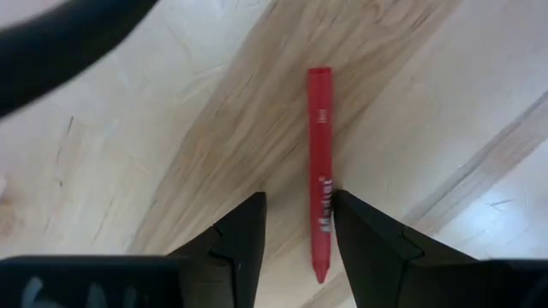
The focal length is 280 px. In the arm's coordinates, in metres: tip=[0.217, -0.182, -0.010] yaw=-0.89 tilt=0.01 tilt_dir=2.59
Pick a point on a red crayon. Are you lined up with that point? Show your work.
Red crayon: pixel (320, 171)
Spot straight below the gripper: (301, 201)
Gap right in the image ≈ 0.005 m
Gap up in the image ≈ 0.016 m
Image right, in the arm's axes = (cos(yaw), sin(yaw)) = (cos(-0.89), sin(-0.89)) = (0.629, -0.777)
Image up, in the arm's axes = (-sin(yaw), cos(yaw)) = (0.777, 0.629)
Move = gap right × image right + gap up × image up = 0.005 × (0.629, -0.777) + 0.016 × (0.777, 0.629) = (0.016, 0.006) m
New position = tip + move = (0.217, -0.182) + (0.016, 0.006) = (0.233, -0.176) m
Length of the move = √(0.016² + 0.006²) = 0.017 m
Lined up (within 0.02 m)? 0.017 < 0.02, so yes
